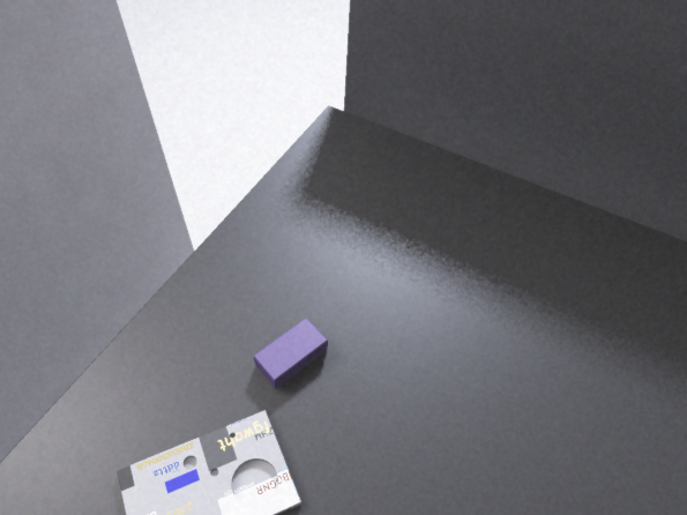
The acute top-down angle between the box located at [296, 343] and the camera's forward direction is 45 deg.
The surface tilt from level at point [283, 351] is 0 deg.
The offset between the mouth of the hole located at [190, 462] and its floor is 0.4 cm.
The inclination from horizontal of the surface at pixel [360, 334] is 0 deg.
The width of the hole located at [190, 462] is 1.1 cm.
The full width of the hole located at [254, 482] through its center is 3.6 cm.
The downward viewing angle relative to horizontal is 53 deg.
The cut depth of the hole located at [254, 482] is 0.5 cm.
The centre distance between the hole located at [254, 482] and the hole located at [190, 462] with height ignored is 5.3 cm.
